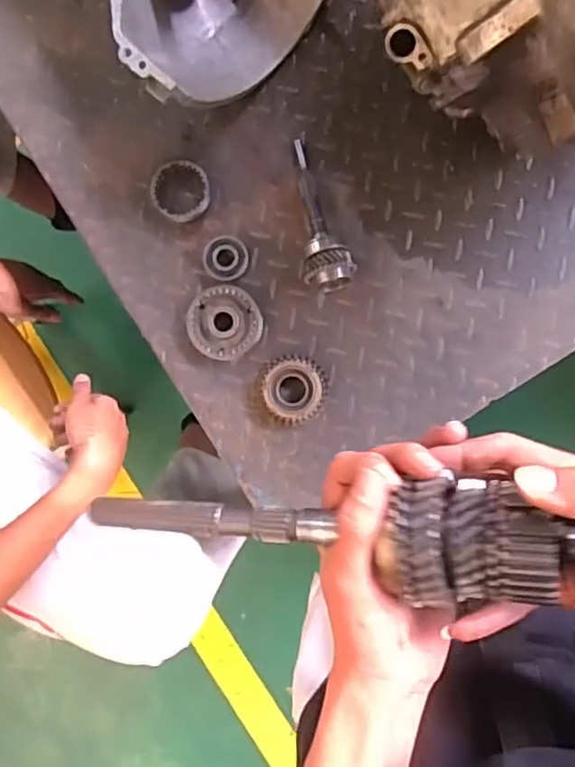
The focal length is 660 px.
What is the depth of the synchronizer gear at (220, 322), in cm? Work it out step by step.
Edges: (185, 322), (264, 322)
True size ~ 8.9 cm
Size in pixels = 264 - 185 = 79 px
Distance = focal length * true size / size in pixels = 660 * 8.9 / 79 = 74.4 cm
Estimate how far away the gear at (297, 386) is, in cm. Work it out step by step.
Edges: (291, 355), (291, 426)
True size ~ 7.9 cm
Size in pixels = 426 - 355 = 71 px
Distance = focal length * true size / size in pixels = 660 * 7.9 / 71 = 73.4 cm
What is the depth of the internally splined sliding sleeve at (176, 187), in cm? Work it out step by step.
Edges: (180, 159), (180, 223)
True size ~ 7.2 cm
Size in pixels = 223 - 159 = 64 px
Distance = focal length * true size / size in pixels = 660 * 7.2 / 64 = 74.2 cm
